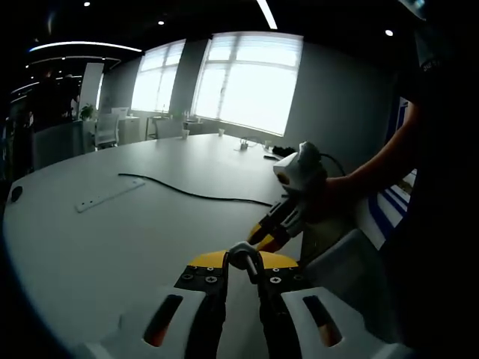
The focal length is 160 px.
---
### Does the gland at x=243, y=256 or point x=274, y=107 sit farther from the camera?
I think point x=274, y=107.

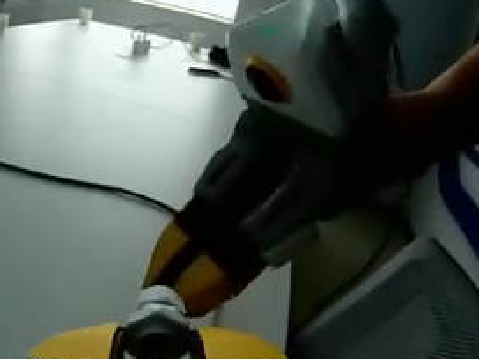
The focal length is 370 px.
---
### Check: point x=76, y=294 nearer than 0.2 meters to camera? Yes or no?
no

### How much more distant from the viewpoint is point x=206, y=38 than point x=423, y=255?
1.91 meters, approximately.

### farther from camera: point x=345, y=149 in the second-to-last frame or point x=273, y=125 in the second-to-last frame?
Point x=273, y=125 in the second-to-last frame is further.

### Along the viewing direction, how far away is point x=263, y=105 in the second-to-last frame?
I'd estimate 2.22 meters.

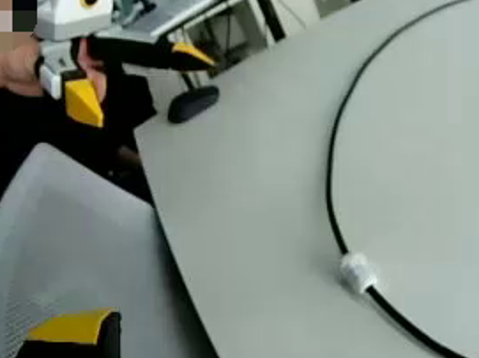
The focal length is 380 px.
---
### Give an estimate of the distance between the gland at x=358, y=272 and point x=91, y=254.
Close to 0.25 meters.

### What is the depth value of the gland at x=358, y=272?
Somewhere near 0.25 meters.

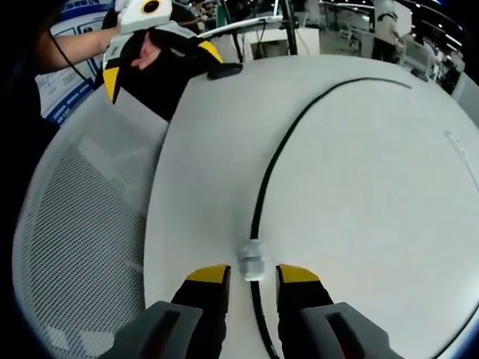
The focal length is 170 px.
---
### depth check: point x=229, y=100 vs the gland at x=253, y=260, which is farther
Point x=229, y=100, by depth.

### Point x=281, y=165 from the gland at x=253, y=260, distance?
Just about 0.11 meters.

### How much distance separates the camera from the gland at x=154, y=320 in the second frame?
Depth: 0.11 meters.

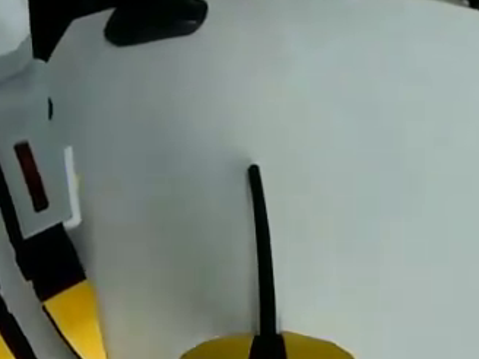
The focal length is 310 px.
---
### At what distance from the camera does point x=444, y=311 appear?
I'd say 0.12 meters.

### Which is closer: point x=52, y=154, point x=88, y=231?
Point x=52, y=154 is nearer the lens.

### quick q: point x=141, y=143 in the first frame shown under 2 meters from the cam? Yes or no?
yes

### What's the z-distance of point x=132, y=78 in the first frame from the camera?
The depth is 3.16 meters.

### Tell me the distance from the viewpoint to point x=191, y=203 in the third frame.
0.43 meters or so.

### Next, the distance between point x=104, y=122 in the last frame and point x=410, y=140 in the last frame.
The distance is about 0.20 meters.

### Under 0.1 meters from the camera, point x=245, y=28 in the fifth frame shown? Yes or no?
no

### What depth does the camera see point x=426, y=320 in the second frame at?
Somewhere near 0.26 meters.

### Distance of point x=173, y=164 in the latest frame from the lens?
I'd estimate 0.17 meters.

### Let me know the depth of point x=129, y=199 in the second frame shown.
That's 0.48 meters.

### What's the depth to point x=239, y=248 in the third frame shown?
About 0.35 meters from the camera.

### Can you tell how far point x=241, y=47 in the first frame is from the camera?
2.02 meters from the camera.

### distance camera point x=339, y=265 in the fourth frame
Looks like 0.11 meters.

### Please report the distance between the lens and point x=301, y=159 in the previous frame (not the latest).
It's 0.18 meters away.

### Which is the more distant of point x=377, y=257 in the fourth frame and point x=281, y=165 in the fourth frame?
Point x=281, y=165 in the fourth frame lies farther out.

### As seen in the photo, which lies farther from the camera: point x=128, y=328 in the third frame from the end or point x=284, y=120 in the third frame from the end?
Point x=284, y=120 in the third frame from the end is further.

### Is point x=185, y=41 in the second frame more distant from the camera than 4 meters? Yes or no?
no

